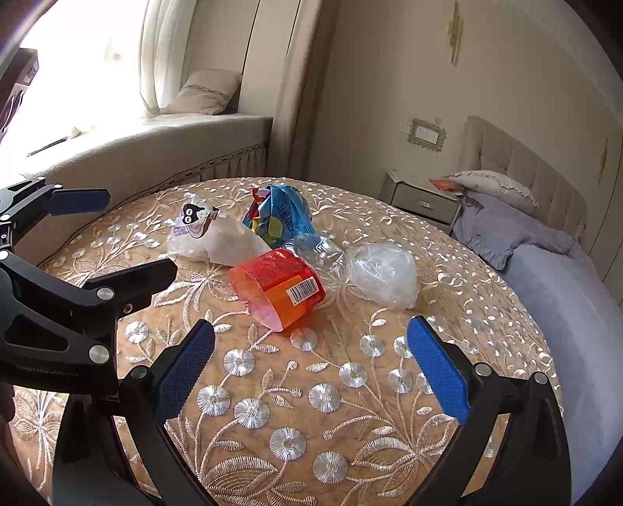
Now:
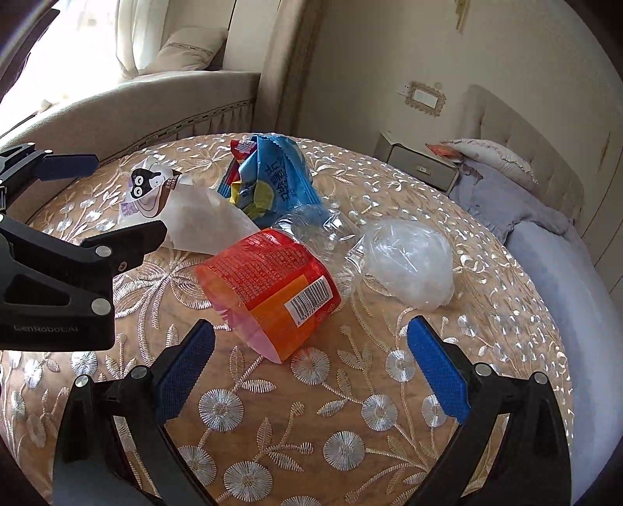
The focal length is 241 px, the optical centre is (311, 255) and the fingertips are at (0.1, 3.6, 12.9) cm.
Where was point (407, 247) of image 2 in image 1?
[378, 262]
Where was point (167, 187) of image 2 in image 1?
[210, 218]
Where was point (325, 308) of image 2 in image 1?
[313, 297]
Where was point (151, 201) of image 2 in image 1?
[198, 227]
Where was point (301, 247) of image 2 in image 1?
[299, 259]
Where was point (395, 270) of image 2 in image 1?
[369, 279]
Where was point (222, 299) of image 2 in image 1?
[245, 294]
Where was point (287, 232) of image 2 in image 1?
[290, 250]
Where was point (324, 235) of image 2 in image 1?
[317, 254]
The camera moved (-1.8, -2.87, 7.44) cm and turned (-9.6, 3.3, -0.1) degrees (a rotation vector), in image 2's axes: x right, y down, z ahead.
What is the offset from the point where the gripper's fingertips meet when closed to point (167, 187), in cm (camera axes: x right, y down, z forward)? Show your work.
Match in image 1: (210, 218)
Lens distortion: too large to triangulate
Estimated depth ≈ 13.5 cm
Right of the camera ≈ -9.6 cm
Down from the camera ≈ -4.6 cm
Offset = (right, down, depth) − fingertips = (-9.6, -4.6, 13.5) − (0.1, 3.6, 12.9) = (-9.7, -8.2, 0.6) cm
Is that point where the fingertips would close? no
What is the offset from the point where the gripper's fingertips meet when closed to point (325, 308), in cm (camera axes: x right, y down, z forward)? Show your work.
Match in image 1: (313, 297)
Lens distortion: small
Corrected for the turn = (313, 297) rotated by (9.6, -3.3, 0.1) degrees = (299, 256)
Parallax in y = 256 − 308 = -52 px
Pixels from centre = 256 − 255 = 1 px
Depth = (focal length × move down − pixels from centre × move ahead) / parallax = (241 × (-2.87) − 1 × 7.44) / (-52) = (-691.67 − 7.44) / (-52) = -699.11 / (-52) = 13.4 cm
Right of the camera = (x − centre x) × depth / focal length = (325 − 311) × 13.4 / 241 = 0.8 cm
Down from the camera = (y − centre y) × depth / focal length = (308 − 255) × 13.4 / 241 = 2.9 cm
Offset = (right, down, depth) − fingertips = (0.8, 2.9, 13.4) − (0.1, 3.6, 12.9) = (0.7, -0.7, 0.5) cm
Is that point where the fingertips would close? maybe
